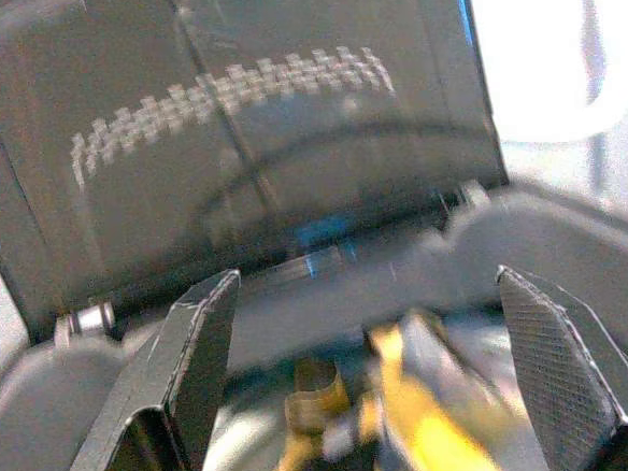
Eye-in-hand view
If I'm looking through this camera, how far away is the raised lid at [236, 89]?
0.356 meters

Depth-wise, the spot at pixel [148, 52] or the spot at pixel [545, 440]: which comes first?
The spot at pixel [545, 440]

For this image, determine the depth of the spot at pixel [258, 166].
0.377 meters

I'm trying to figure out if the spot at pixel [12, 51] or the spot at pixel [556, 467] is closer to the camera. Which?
The spot at pixel [556, 467]

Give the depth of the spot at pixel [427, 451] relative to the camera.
0.283 meters

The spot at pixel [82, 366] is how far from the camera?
0.362 meters

